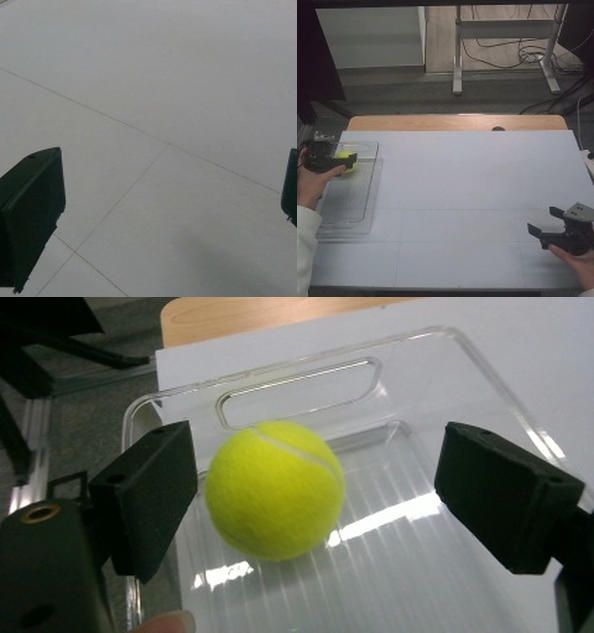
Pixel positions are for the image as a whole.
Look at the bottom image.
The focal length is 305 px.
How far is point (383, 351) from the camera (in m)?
0.149
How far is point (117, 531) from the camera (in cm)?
6.8
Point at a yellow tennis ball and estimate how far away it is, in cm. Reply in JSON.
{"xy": [275, 489], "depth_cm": 12.2}
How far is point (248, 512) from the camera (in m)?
0.124
